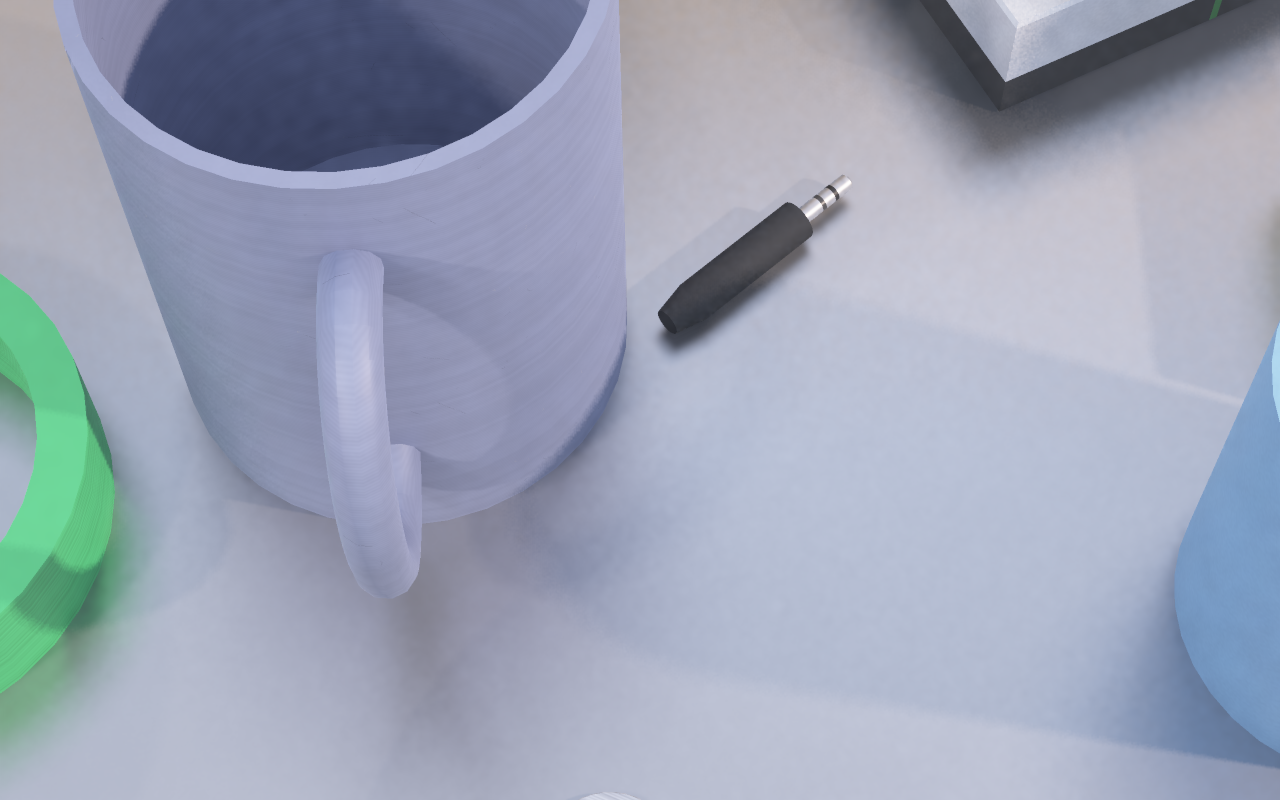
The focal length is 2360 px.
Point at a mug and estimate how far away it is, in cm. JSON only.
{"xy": [407, 239], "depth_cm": 35.8}
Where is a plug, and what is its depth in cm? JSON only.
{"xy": [746, 259], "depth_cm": 46.0}
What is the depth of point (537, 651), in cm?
42.9
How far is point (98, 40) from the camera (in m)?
0.381
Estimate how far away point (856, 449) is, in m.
0.449
